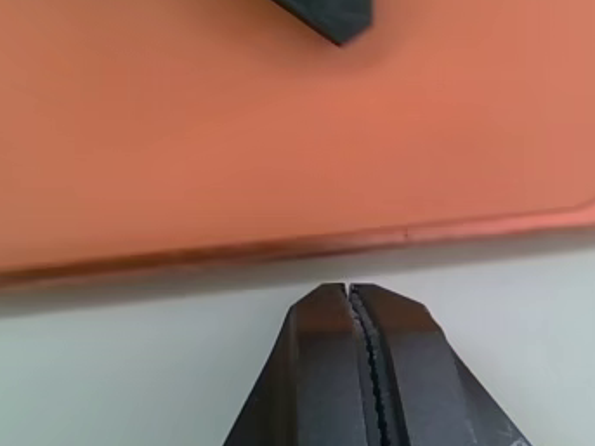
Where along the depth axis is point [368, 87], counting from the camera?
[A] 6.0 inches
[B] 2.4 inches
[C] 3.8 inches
C
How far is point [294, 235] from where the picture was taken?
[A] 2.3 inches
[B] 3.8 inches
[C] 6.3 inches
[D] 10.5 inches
B
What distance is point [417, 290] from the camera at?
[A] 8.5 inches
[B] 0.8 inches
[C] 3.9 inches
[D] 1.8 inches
C
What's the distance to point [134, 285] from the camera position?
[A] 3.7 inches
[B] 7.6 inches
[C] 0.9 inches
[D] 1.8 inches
A
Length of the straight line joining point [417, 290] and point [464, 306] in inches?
0.3 inches.
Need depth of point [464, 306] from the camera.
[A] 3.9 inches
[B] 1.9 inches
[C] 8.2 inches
A
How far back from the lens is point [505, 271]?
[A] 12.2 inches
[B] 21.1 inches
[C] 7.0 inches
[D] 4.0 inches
D
